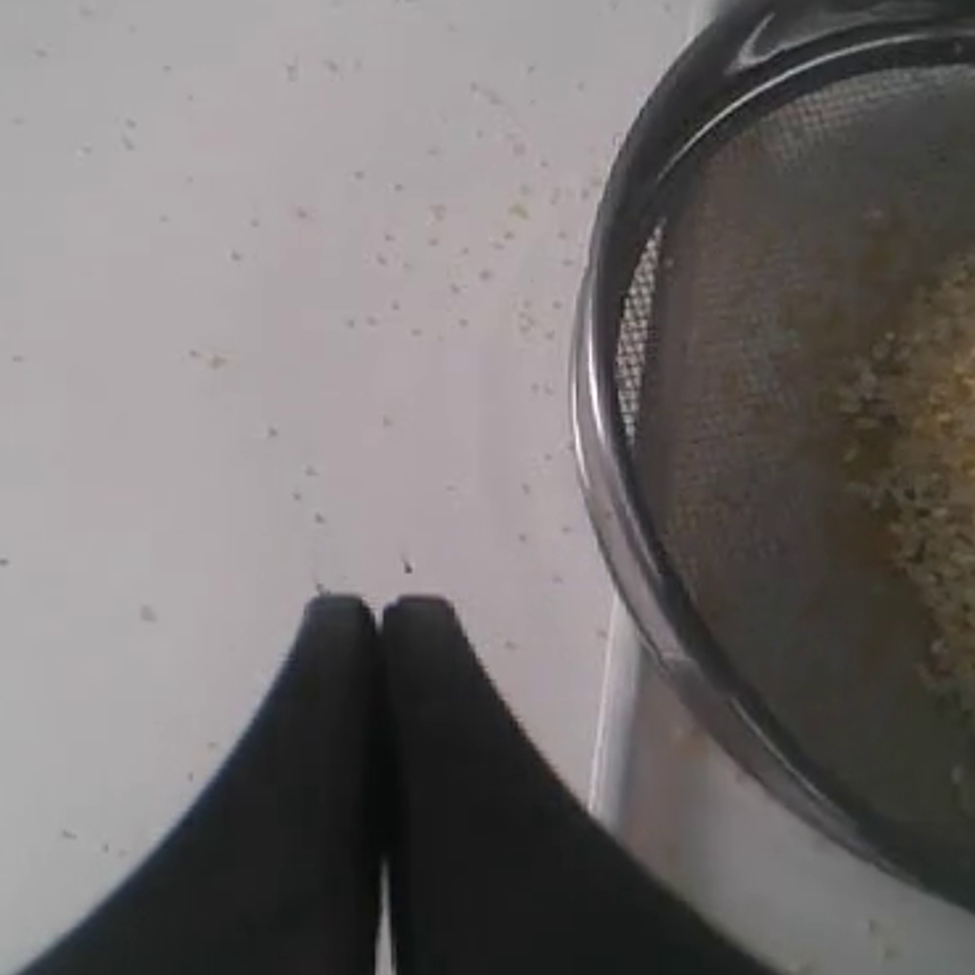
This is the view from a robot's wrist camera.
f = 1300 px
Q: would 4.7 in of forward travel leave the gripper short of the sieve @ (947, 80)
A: Yes.
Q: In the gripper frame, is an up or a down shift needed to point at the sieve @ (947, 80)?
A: You'd move up.
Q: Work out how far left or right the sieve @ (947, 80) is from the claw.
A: Just about 5.6 in right.
